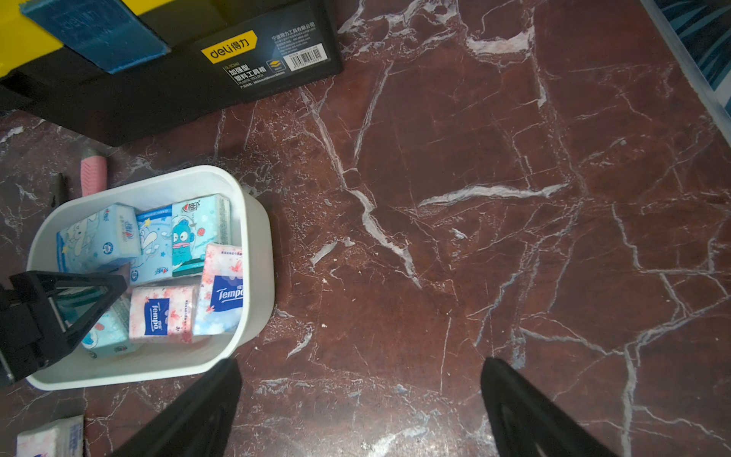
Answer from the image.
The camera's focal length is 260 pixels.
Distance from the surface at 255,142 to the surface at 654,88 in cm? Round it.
about 40 cm
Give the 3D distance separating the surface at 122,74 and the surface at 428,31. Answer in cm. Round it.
about 31 cm
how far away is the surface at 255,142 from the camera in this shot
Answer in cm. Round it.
about 31 cm
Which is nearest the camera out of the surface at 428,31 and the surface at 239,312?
the surface at 239,312
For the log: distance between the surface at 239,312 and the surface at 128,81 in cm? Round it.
about 24 cm
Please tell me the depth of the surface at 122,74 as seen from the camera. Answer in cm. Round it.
about 24 cm
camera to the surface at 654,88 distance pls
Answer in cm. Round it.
about 23 cm
